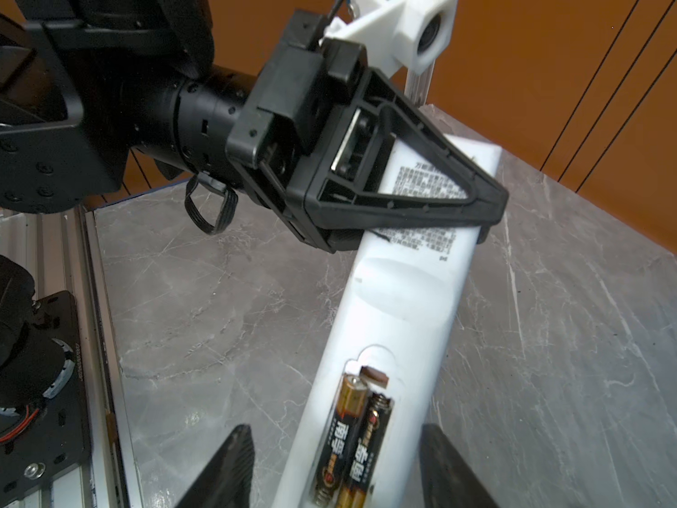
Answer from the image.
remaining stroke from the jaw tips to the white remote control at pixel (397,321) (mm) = 42
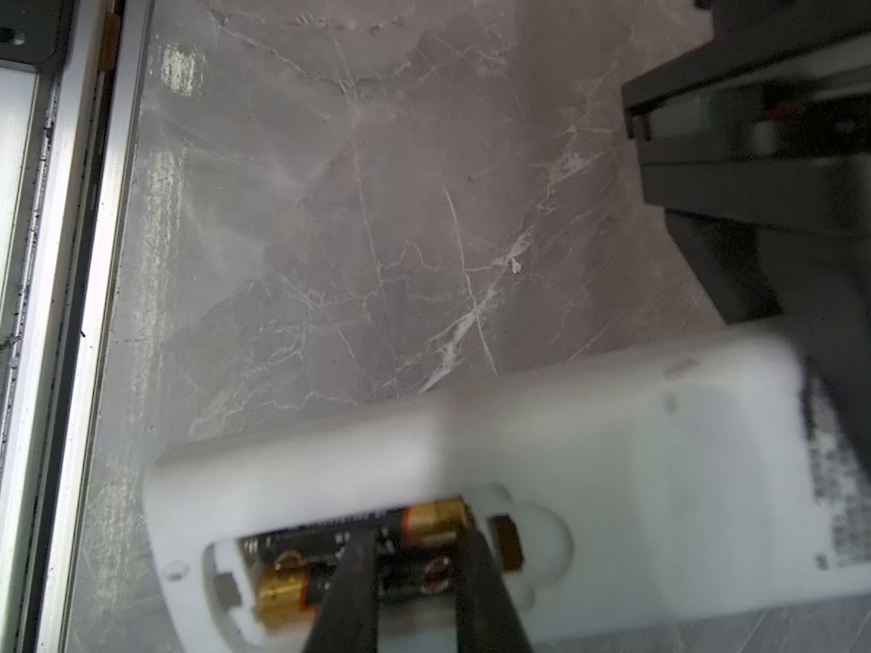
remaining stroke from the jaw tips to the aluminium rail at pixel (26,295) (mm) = 134
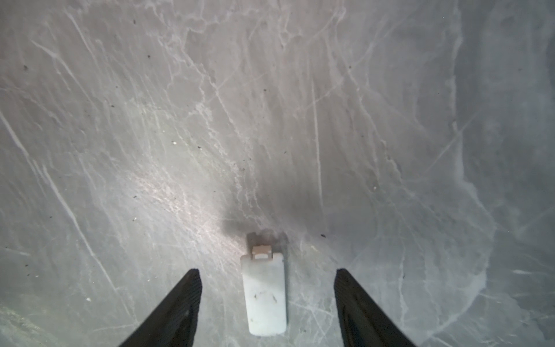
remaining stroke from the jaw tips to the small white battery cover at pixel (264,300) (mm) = 12
